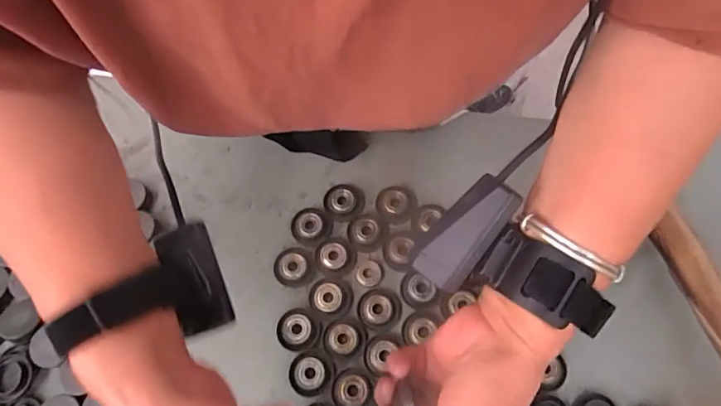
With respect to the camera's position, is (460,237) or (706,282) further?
(706,282)

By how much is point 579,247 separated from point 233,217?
0.279 meters

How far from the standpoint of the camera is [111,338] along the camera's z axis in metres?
0.222

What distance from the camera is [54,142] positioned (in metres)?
0.240

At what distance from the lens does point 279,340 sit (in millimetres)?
370

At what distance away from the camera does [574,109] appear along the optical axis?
0.864 feet

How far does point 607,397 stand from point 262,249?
0.284 meters

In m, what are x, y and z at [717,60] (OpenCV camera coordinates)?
(0.159, -0.063, 0.212)

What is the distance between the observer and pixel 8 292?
1.276 ft

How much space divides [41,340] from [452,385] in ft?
1.019

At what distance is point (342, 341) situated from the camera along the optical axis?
36.1 cm

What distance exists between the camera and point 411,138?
43.7 centimetres

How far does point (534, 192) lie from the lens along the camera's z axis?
10.60 inches

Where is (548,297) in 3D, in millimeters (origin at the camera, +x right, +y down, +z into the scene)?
(96, 48, 243)

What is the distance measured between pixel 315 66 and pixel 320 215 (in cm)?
19.1

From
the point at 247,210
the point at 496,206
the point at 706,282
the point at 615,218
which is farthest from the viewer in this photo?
the point at 247,210

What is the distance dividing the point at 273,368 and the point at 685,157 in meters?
0.300

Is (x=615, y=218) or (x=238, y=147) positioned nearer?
(x=615, y=218)

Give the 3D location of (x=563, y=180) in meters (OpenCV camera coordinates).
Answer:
(0.108, -0.012, 0.254)

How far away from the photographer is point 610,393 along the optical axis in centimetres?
34.4

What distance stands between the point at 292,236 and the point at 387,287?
0.298 ft

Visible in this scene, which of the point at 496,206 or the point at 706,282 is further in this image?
the point at 706,282

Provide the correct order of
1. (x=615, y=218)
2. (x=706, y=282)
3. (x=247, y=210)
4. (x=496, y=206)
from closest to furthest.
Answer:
(x=615, y=218)
(x=496, y=206)
(x=706, y=282)
(x=247, y=210)
